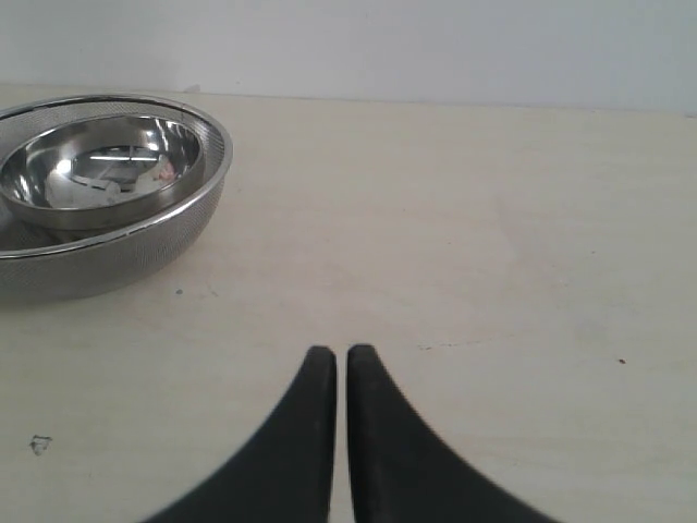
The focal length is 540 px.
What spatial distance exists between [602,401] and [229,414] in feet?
0.684

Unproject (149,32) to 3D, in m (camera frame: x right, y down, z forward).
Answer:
(-0.227, -0.236, 0.624)

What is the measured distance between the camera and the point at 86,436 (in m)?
0.279

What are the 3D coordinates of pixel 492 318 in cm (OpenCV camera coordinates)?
(9.7, 5.4, 35.7)

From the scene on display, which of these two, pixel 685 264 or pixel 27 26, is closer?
pixel 685 264

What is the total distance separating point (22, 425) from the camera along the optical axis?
28.4 centimetres

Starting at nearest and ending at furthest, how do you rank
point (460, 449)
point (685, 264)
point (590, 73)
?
point (460, 449), point (685, 264), point (590, 73)

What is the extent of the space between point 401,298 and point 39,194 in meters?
0.275

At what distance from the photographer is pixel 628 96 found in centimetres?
63.8

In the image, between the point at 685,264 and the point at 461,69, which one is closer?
the point at 685,264

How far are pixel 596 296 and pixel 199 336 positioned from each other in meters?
0.271

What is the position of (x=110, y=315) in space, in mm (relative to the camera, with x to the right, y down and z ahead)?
(-153, 51, 350)

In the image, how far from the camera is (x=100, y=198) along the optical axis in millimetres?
403

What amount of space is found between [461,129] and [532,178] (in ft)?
0.394

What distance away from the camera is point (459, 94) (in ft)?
2.128

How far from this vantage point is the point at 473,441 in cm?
28.2

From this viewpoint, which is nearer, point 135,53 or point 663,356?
point 663,356

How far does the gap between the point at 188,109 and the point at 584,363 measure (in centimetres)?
34.9

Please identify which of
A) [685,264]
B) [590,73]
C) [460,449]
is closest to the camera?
[460,449]

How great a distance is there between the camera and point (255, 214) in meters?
0.451

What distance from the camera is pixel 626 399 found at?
308 mm

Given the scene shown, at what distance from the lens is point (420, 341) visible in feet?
1.112

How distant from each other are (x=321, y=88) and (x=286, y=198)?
0.237m
